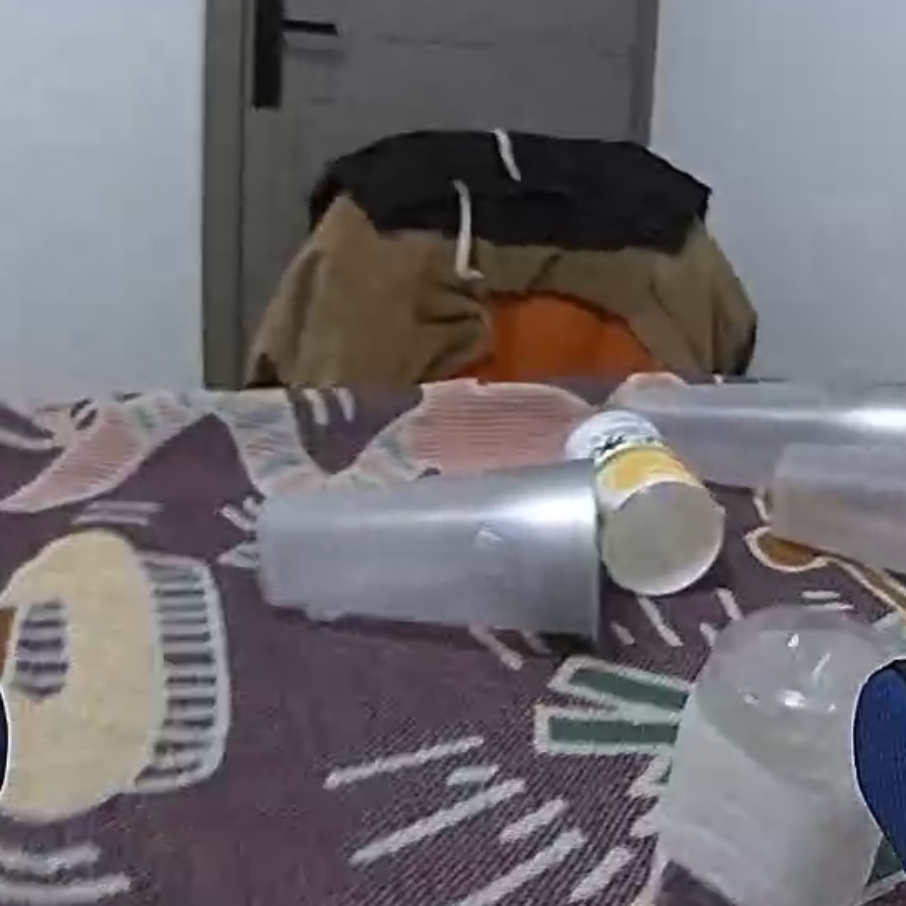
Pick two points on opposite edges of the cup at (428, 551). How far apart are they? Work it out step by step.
Actual size ~ 6.6 cm
Endpoints: (426, 477), (431, 624)
Apparent size = sqrt((431 - 426)**2 + (624 - 477)**2) = 147 px
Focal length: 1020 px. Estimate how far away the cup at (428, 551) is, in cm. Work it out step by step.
Distance from the camera = focal length * actual size / apparent size = 1020 * 6.6 / 147 = 45.8 cm
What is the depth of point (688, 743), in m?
0.263
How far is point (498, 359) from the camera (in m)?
1.292
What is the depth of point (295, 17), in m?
1.767
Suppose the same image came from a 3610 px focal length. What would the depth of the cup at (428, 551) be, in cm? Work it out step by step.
Distance from the camera = focal length * actual size / apparent size = 3610 * 6.6 / 147 = 162.1 cm
